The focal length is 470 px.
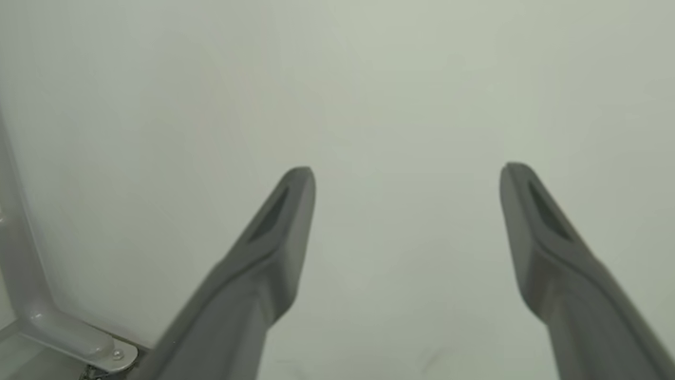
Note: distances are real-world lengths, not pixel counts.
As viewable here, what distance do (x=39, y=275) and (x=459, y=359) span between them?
1.998ft

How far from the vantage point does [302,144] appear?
0.450m

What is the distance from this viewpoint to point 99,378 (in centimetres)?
67.2

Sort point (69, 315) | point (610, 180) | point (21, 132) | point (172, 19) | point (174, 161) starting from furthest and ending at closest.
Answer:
point (69, 315) → point (21, 132) → point (174, 161) → point (172, 19) → point (610, 180)

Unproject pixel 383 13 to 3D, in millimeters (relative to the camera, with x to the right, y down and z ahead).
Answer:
(36, -141, 364)

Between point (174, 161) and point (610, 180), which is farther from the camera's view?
point (174, 161)

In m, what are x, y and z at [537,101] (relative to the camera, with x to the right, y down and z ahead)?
(0.151, -0.067, 0.339)

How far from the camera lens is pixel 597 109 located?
32.2 cm

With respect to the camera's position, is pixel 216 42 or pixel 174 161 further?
pixel 174 161

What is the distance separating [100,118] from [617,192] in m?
0.537

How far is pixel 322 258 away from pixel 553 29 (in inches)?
12.20

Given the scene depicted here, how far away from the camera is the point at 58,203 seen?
0.658 meters

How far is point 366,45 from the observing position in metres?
0.381

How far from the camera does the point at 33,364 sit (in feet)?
2.452

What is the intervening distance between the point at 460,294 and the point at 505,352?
0.074m

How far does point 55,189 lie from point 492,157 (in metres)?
0.568

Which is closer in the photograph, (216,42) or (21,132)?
(216,42)

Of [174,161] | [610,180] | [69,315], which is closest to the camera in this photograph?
[610,180]

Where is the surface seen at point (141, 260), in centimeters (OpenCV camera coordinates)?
(-24.9, 8.9, 63.0)

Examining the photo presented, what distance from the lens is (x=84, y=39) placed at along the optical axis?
20.33 inches

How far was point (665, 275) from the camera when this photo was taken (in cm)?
34.7

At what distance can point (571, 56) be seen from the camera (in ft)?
1.036

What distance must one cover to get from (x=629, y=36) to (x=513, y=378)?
0.331m
